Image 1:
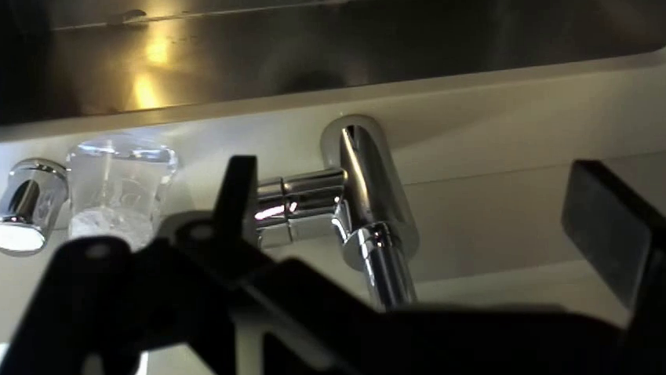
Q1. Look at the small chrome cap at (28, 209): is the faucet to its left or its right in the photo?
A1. Right

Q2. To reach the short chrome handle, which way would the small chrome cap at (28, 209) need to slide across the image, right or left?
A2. Right

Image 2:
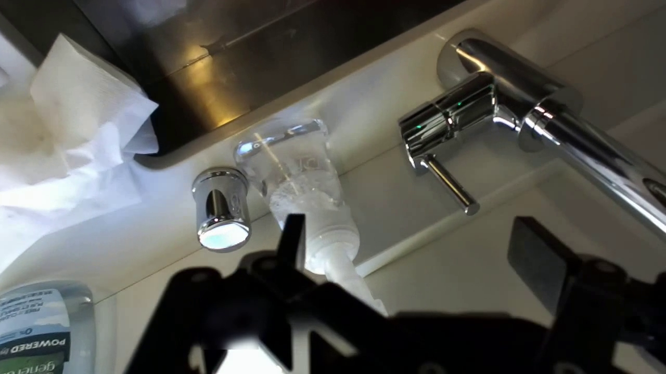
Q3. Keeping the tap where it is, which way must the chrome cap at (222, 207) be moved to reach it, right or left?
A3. Right

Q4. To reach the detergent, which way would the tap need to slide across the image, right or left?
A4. Left

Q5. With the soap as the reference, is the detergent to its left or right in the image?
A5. Left

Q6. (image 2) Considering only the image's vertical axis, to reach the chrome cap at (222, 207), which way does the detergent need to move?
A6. Up

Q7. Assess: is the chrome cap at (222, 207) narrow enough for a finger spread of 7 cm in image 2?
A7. Yep

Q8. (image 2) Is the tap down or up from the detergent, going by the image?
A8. Up

